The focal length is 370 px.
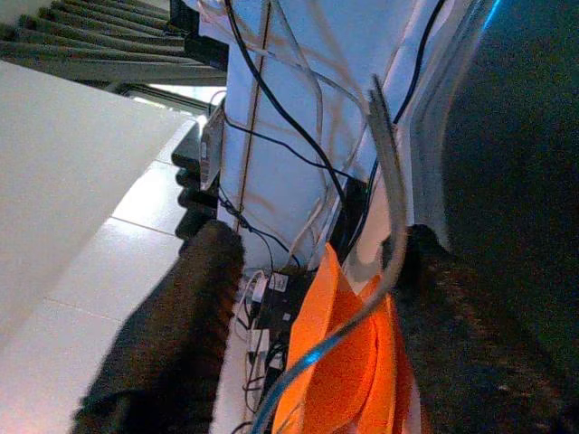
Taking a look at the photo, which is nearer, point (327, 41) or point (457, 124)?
point (457, 124)

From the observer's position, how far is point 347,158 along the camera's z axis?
53.9 centimetres

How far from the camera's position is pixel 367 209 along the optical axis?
1.641ft

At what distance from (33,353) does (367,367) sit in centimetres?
82.5

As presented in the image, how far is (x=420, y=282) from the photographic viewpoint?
8.2 centimetres

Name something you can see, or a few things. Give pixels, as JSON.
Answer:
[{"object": "cables", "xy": [284, 114]}]

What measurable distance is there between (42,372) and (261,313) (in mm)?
501

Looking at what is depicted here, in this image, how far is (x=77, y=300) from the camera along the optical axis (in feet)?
2.86

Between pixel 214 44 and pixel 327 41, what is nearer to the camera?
pixel 327 41

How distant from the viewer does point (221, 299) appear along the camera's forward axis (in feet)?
0.25

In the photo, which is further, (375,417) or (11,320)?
(11,320)

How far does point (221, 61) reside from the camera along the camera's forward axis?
1.717 feet

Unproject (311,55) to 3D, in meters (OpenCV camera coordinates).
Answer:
(0.028, -0.191, 0.438)

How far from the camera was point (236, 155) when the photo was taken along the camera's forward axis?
1.827 feet

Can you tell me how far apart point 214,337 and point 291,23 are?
1.393 feet

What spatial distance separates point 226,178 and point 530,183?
427mm

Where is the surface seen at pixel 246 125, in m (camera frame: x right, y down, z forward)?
(-0.060, -0.123, 0.512)

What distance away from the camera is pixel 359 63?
0.44 meters
